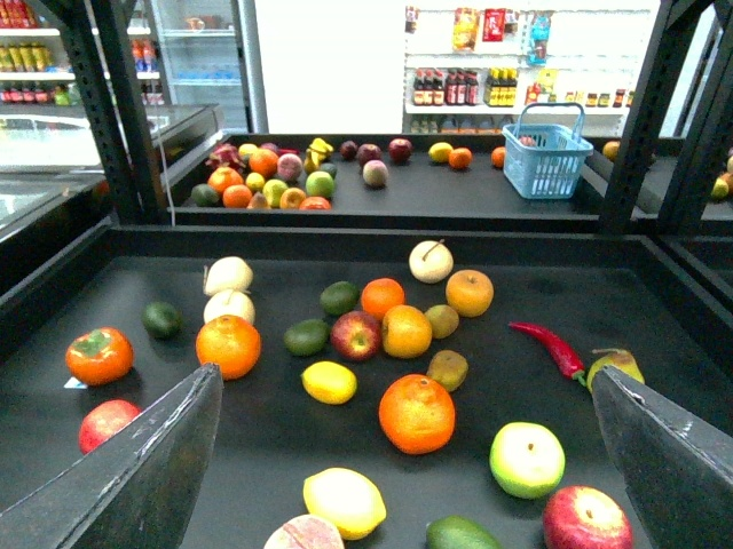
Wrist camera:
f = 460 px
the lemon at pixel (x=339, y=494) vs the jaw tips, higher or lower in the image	lower
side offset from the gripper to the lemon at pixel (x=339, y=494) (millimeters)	left by 38
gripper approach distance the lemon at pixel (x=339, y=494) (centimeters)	23
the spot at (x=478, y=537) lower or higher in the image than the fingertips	lower
